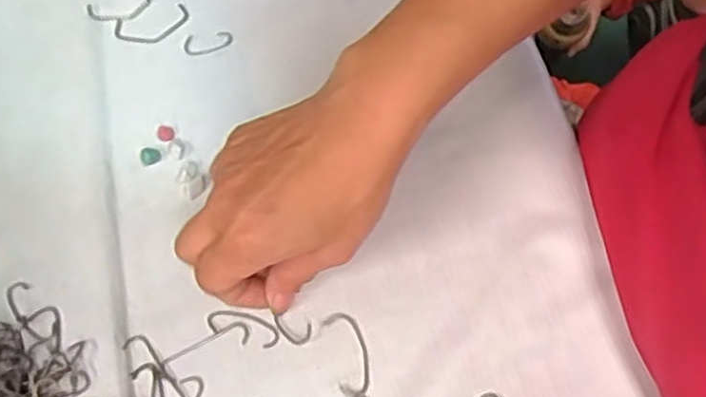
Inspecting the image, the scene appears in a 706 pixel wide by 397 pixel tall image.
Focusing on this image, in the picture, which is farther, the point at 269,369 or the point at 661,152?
the point at 269,369

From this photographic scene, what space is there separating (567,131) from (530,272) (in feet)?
0.291

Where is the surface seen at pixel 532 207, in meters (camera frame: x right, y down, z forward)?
(0.097, 0.005, 0.388)

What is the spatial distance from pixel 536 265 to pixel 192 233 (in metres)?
0.171

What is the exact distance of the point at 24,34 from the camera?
453 millimetres

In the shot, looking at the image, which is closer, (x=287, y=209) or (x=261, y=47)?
(x=287, y=209)

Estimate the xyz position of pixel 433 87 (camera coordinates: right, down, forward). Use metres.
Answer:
(0.033, -0.046, 0.298)

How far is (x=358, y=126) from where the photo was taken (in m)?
0.299

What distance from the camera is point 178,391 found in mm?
352

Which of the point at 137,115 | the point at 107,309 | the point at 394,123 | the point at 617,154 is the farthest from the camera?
the point at 137,115

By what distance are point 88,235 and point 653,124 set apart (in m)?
0.283

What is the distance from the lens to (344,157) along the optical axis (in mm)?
301

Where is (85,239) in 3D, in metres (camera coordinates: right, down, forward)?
(-0.137, 0.021, 0.386)

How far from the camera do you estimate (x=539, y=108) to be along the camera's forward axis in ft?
1.338

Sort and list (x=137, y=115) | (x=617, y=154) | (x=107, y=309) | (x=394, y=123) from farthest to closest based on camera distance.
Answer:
(x=137, y=115), (x=107, y=309), (x=617, y=154), (x=394, y=123)

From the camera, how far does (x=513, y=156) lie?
0.402m

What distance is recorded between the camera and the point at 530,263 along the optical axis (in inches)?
14.56

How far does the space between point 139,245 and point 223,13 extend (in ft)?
0.510

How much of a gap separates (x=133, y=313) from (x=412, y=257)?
14.1 cm

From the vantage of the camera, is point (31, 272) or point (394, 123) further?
point (31, 272)

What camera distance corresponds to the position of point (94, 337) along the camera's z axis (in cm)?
36.2

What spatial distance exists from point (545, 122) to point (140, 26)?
25.1 centimetres

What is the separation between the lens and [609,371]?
348 mm
